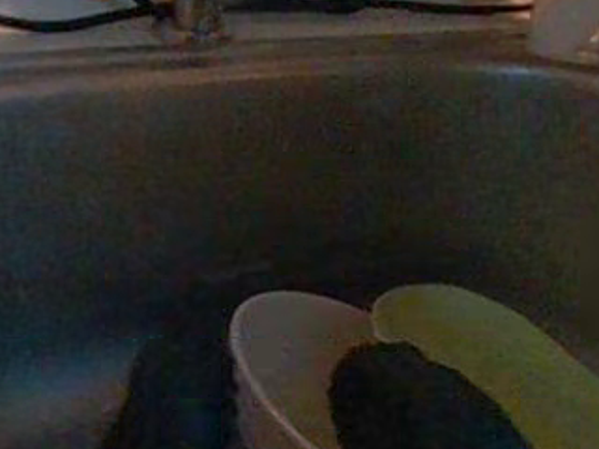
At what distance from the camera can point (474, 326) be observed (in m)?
0.41

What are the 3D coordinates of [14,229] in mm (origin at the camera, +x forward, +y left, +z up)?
(332, 129, -2)

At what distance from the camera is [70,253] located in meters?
0.35

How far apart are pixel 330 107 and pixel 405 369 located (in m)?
0.34

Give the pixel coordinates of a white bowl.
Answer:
[296, 403]

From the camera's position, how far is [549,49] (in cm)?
47.0

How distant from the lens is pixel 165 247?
38.4 centimetres

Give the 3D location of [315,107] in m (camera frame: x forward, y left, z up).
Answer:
(0.409, -0.007, 0.061)

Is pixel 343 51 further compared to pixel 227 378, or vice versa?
pixel 343 51

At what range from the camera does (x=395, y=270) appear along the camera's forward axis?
47.1cm

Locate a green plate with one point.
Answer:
[577,442]

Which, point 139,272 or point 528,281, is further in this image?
point 528,281

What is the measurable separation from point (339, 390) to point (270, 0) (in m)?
0.38

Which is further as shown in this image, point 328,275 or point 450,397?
point 328,275

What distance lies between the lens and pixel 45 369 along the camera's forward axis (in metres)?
0.36

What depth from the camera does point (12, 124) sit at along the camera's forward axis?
317 mm

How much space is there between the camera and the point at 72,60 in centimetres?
33.7

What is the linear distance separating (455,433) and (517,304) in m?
0.44

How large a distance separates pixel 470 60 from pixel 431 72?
1.07 inches
